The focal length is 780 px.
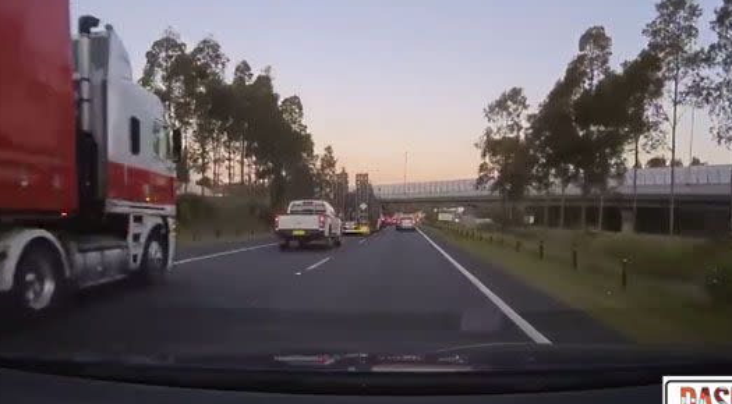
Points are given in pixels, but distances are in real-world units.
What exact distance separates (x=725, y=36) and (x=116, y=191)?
68.4 feet

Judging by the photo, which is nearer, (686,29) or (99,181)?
(99,181)

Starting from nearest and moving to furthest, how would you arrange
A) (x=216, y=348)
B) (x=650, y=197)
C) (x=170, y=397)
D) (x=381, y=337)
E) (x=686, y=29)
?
(x=170, y=397), (x=216, y=348), (x=381, y=337), (x=686, y=29), (x=650, y=197)

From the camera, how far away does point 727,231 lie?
18978 millimetres

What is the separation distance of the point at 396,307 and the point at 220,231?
1177 centimetres

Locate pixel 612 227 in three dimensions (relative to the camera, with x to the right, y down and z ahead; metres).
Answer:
(16.94, 1.78, 54.01)

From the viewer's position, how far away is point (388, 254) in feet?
92.3

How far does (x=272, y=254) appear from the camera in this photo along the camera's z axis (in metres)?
25.0

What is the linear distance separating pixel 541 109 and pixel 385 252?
15273mm

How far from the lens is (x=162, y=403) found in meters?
4.37

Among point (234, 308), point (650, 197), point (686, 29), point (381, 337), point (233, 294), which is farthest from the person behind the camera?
point (650, 197)

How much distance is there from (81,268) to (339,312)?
11.6 feet

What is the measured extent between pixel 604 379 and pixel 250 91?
10746 millimetres

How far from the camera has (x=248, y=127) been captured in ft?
52.3

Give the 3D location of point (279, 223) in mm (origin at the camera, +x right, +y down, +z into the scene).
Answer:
(-3364, 841, 30230)

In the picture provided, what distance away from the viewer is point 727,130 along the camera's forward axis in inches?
1116

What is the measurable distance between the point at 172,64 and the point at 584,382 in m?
9.50

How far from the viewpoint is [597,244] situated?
24909mm

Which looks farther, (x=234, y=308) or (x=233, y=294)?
(x=233, y=294)

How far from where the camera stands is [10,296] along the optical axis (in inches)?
322

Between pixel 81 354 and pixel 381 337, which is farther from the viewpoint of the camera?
pixel 381 337

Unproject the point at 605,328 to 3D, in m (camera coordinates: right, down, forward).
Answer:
(2.94, 1.55, 9.64)

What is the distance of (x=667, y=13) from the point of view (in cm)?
1828
